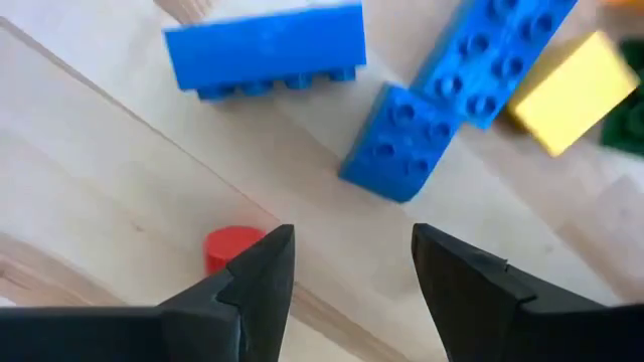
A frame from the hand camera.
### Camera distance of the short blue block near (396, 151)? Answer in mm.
around 134mm

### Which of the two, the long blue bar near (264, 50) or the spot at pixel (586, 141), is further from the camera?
the spot at pixel (586, 141)

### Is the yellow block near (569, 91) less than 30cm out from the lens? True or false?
true

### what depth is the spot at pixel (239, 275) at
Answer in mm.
around 70mm

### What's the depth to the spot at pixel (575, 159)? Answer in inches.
around 6.2in

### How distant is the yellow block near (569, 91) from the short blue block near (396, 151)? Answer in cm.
around 7.0cm

